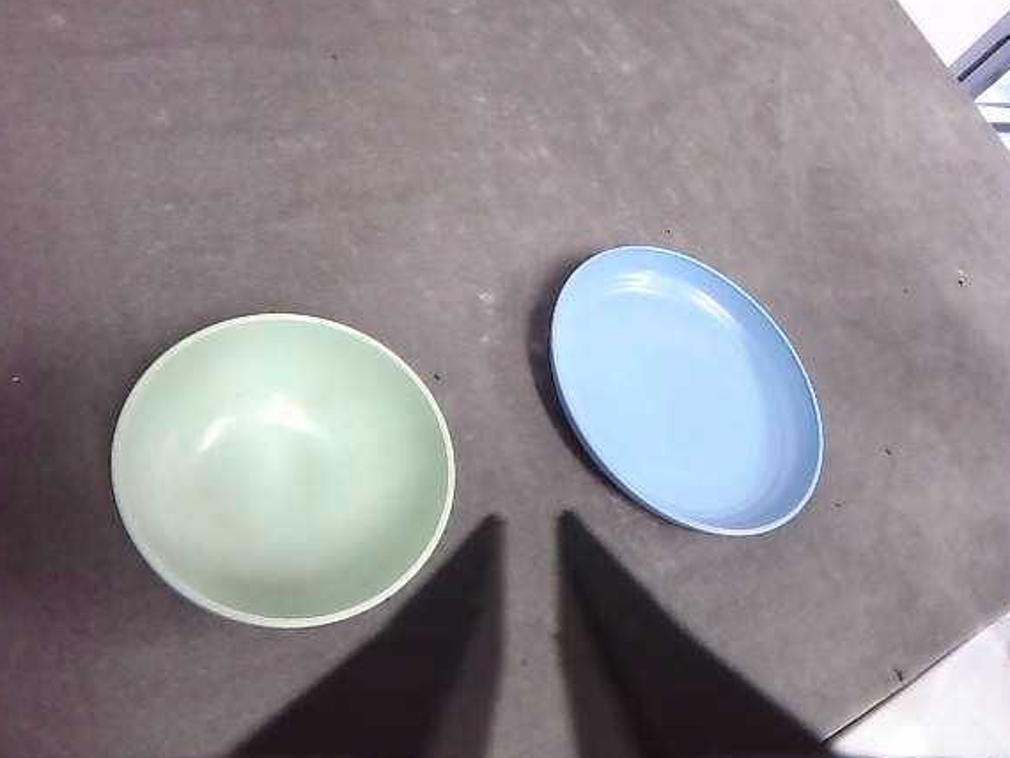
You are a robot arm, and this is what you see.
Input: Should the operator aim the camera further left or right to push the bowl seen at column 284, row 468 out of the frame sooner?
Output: right
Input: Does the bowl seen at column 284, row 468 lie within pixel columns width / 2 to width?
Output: no
